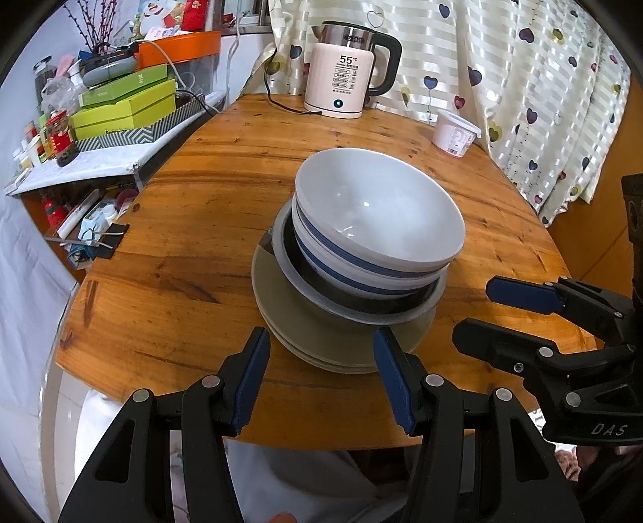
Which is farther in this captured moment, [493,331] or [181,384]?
[181,384]

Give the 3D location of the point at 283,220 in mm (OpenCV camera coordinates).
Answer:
(-25, -34, 165)

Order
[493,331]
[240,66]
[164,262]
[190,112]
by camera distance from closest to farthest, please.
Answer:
1. [493,331]
2. [164,262]
3. [190,112]
4. [240,66]

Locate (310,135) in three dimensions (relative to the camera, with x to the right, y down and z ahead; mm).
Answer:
(-17, -241, 398)

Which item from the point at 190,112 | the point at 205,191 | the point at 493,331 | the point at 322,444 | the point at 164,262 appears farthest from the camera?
the point at 190,112

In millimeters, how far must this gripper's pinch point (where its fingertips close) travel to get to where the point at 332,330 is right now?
27

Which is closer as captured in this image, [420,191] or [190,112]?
[420,191]

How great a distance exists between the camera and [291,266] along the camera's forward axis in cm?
14.1

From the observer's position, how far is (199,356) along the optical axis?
0.163m

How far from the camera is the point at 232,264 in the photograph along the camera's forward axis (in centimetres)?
21.6

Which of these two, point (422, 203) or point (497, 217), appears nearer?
point (422, 203)

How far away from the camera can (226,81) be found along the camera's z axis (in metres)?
0.572

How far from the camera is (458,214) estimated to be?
5.74 inches

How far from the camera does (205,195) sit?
0.879ft

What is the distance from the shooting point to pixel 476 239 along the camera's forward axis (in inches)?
11.63

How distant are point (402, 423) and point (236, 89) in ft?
2.825

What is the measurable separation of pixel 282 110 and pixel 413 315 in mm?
539

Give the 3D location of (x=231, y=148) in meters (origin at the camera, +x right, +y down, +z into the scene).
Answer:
(-0.140, -0.192, 0.341)

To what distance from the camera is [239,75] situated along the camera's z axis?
56.2 cm

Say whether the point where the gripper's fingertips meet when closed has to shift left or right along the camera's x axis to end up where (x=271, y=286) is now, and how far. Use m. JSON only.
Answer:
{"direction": "left", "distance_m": 0.033}

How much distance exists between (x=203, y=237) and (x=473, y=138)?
1.908 ft

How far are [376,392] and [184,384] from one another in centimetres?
14.4

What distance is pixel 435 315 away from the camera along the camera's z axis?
21.4 cm

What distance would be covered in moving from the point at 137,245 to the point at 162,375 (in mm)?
146

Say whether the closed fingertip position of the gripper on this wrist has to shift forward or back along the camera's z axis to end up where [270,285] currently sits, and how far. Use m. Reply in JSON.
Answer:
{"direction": "forward", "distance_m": 0.038}

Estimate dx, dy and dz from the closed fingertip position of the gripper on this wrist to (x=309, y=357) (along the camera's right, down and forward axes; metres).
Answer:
(-0.006, 0.021, 0.022)

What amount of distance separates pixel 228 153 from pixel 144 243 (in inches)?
7.81
